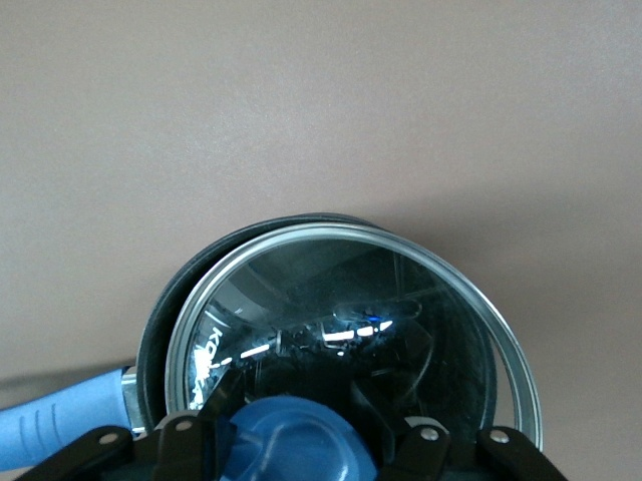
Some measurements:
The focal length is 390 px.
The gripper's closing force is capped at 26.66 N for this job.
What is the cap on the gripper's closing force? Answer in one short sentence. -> The closing force is capped at 26.66 N.
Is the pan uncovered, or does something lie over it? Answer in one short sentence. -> The pan is mostly covered by a glass lid that sits off-centre.
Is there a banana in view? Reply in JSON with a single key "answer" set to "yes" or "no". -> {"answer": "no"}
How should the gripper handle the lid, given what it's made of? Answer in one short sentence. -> Grip it by its knob and move it gently, since the glass could break if knocked.
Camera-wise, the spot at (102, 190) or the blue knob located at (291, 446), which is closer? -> blue knob located at (291, 446)
